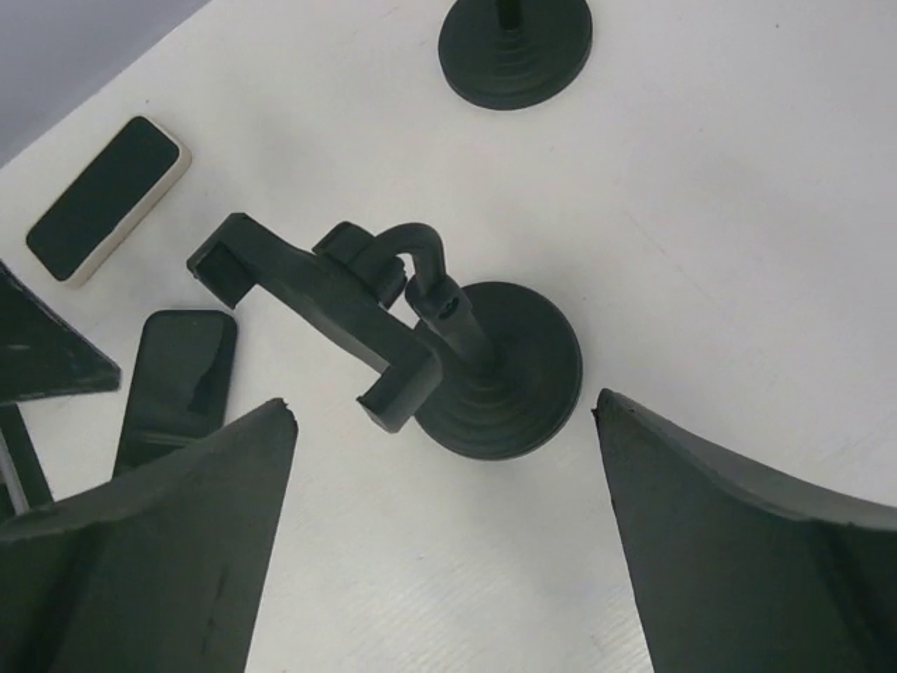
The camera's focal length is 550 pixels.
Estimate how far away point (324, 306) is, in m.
0.148
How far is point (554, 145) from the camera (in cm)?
37.8
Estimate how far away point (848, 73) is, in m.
0.344
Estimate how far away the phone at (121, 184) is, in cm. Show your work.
True size: about 14.7 cm
Edges: (46, 268), (167, 134)
Size in pixels = sqrt((167 - 46)^2 + (268 - 134)^2) = 181 px
Distance = focal length * true size / size in pixels = 550 * 14.7 / 181 = 44.7 cm
